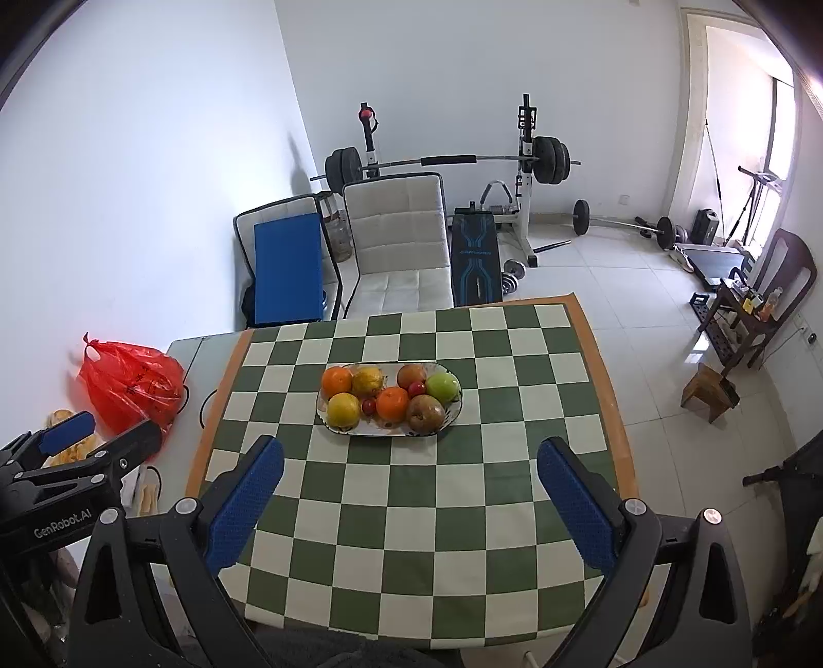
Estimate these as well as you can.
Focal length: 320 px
**Question:** Is the brownish pear-like fruit located at column 425, row 412 narrow enough to fit between fingers that open to 0.04 m? Format: JSON
**Answer:** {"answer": false}

**Question:** What displacement of the brownish pear-like fruit located at column 425, row 412, in camera-frame left/right, up/down and forward/back, would make it coincide with the green apple located at column 442, row 386? Give it in m. Use signs: + is right and up and forward. Format: JSON
**Answer:** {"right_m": 0.031, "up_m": 0.037, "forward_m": 0.047}

